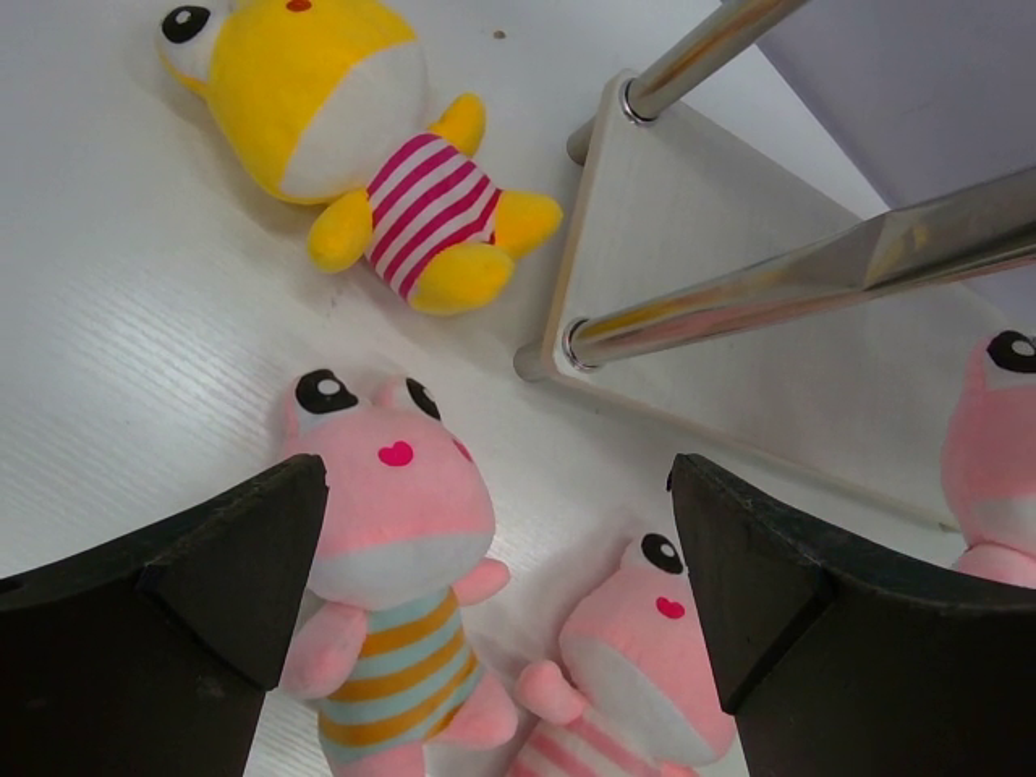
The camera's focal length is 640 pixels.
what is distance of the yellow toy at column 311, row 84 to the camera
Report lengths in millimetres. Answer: 280
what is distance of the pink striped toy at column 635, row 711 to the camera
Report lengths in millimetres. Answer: 332
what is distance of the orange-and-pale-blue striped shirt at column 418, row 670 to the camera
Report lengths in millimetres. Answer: 285
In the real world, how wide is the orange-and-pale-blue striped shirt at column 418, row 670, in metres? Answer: 0.075
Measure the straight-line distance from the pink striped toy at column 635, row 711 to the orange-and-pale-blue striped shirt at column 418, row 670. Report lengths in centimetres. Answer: 12.4
